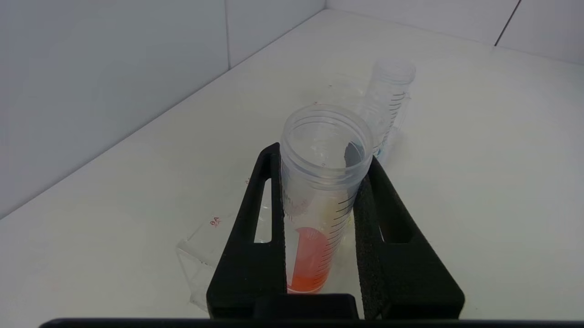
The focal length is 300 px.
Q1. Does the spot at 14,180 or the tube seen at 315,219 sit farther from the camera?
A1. The spot at 14,180

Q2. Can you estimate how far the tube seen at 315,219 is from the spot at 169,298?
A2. 15.2 cm

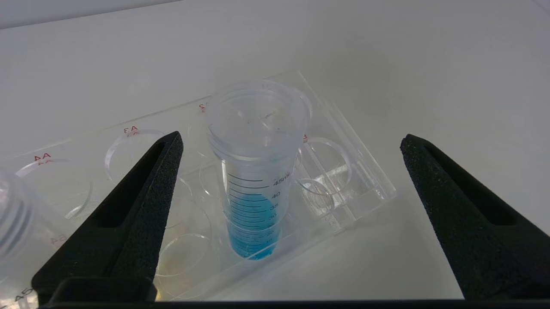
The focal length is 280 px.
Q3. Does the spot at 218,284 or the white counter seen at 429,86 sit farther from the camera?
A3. The white counter seen at 429,86

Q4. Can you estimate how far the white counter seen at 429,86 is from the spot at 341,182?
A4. 16.2 cm

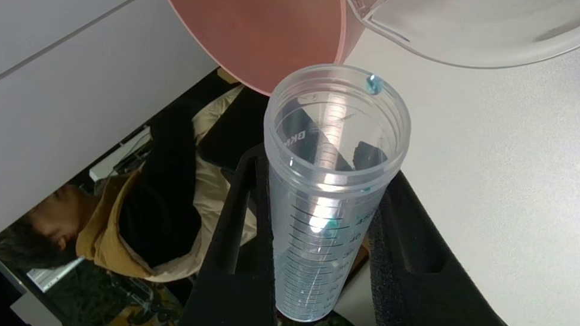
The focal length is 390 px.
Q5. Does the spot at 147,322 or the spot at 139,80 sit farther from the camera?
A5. The spot at 147,322

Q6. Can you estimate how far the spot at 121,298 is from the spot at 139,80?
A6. 247.0 cm

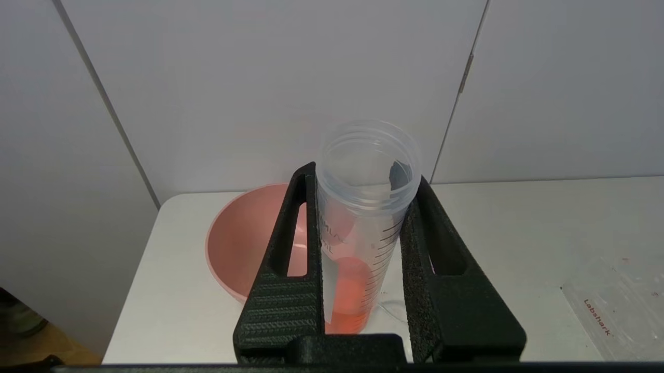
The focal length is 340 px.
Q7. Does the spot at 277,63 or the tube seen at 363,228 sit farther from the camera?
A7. The spot at 277,63

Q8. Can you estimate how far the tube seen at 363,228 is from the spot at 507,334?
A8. 5.0 cm

